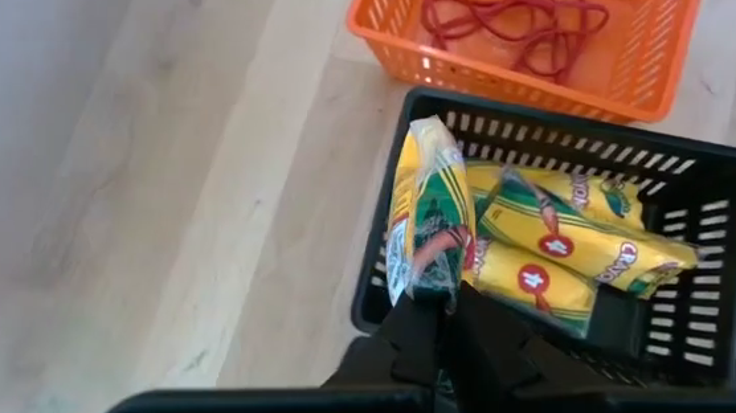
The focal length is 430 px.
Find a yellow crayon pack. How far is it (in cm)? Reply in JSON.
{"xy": [618, 254], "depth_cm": 18.5}
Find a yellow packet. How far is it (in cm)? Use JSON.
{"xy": [530, 282], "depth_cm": 20.2}
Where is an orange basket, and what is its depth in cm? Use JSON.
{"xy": [618, 90], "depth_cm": 23.0}
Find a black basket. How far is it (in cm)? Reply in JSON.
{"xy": [694, 176], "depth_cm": 20.0}
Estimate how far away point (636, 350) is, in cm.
21.6
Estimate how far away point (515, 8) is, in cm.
25.9
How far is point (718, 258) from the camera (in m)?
0.18
